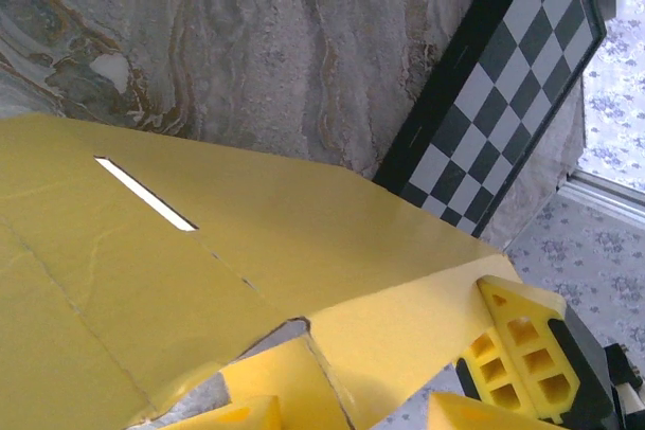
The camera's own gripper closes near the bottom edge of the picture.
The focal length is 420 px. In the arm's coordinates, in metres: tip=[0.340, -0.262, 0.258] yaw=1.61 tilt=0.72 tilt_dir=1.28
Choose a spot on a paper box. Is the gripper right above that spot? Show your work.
Paper box: at (157, 274)
Where the gripper would land: (332, 393)
Error right in the picture ≈ -0.020 m
Error up in the picture ≈ 0.020 m
Picture right, in the arm's axes = (cos(yaw), sin(yaw)) = (cos(1.61), sin(1.61)) = (-0.039, 0.999)
Picture up, in the arm's axes = (-sin(yaw), cos(yaw)) = (-0.999, -0.039)
Move = error right · picture right + error up · picture up = -0.020 · (-0.039, 0.999) + 0.020 · (-0.999, -0.039) = (-0.019, -0.021) m
Target = tip + move = (0.340, -0.262) + (-0.019, -0.021) = (0.321, -0.283) m
Distance to move = √((-0.019)² + (-0.021)²) = 0.028 m
Lined up (within 0.02 m)? 0.028 ≥ 0.02, so no
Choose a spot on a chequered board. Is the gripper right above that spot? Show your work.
Chequered board: at (507, 95)
Where the gripper would land: (332, 393)
Error right in the picture ≈ 0.361 m
Error up in the picture ≈ -0.046 m, after correcting for the viewing angle (in raw pixels, the point is above the landing spot)
Picture right, in the arm's axes = (cos(yaw), sin(yaw)) = (cos(1.61), sin(1.61)) = (-0.039, 0.999)
Picture up, in the arm's axes = (-sin(yaw), cos(yaw)) = (-0.999, -0.039)
Move = error right · picture right + error up · picture up = 0.361 · (-0.039, 0.999) + (-0.046) · (-0.999, -0.039) = (0.032, 0.362) m
Target = tip + move = (0.340, -0.262) + (0.032, 0.362) = (0.372, 0.100) m
Distance to move = √(0.032² + 0.362²) = 0.363 m
Lined up (within 0.02 m)? 0.363 ≥ 0.02, so no
